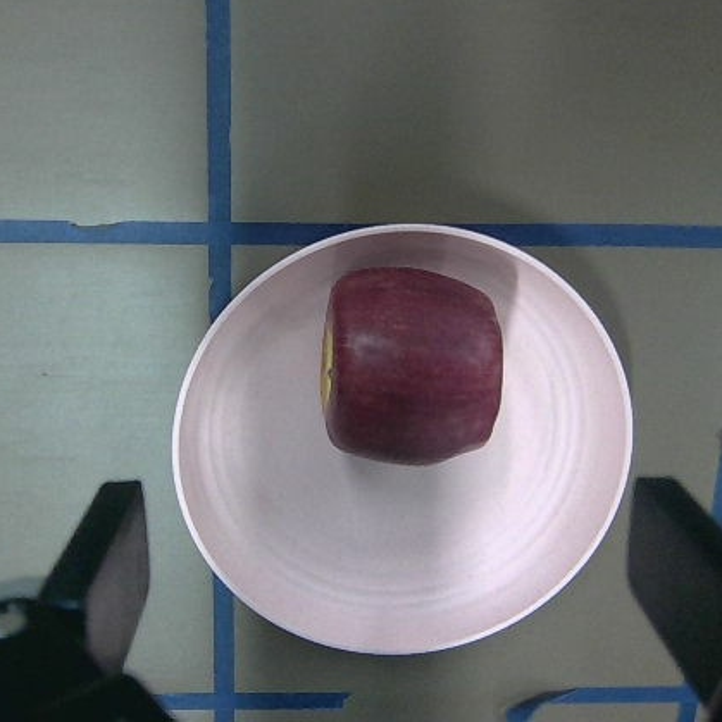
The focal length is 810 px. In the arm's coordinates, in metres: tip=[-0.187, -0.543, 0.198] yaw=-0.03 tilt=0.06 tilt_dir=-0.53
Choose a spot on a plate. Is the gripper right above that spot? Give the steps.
Plate: at (369, 557)
Spot straight below the gripper: (349, 330)
Offset right in the image ~ 0.012 m
Offset up in the image ~ -0.131 m
Image right, in the arm's axes = (cos(yaw), sin(yaw)) = (cos(-0.03), sin(-0.03)) = (1.000, -0.030)
Image up, in the arm's axes = (-sin(yaw), cos(yaw)) = (0.030, 1.000)
Move = offset right * image right + offset up * image up = 0.012 * (1.000, -0.030) + (-0.131) * (0.030, 1.000) = (0.008, -0.131) m
Target = tip + move = (-0.187, -0.543) + (0.008, -0.131) = (-0.179, -0.674) m
Distance to move = sqrt(0.008**2 + (-0.131)**2) = 0.131 m
Lined up (within 0.02 m)? 0.131 >= 0.02, so no
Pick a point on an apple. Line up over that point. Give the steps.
Apple: at (410, 343)
Spot straight below the gripper: (349, 330)
Offset right in the image ~ 0.022 m
Offset up in the image ~ -0.004 m
Image right, in the arm's axes = (cos(yaw), sin(yaw)) = (cos(-0.03), sin(-0.03)) = (1.000, -0.030)
Image up, in the arm's axes = (-sin(yaw), cos(yaw)) = (0.030, 1.000)
Move = offset right * image right + offset up * image up = 0.022 * (1.000, -0.030) + (-0.004) * (0.030, 1.000) = (0.022, -0.005) m
Target = tip + move = (-0.187, -0.543) + (0.022, -0.005) = (-0.165, -0.548) m
Distance to move = sqrt(0.022**2 + (-0.005)**2) = 0.023 m
Lined up before moving (within 0.02 m)? 0.023 >= 0.02, so no
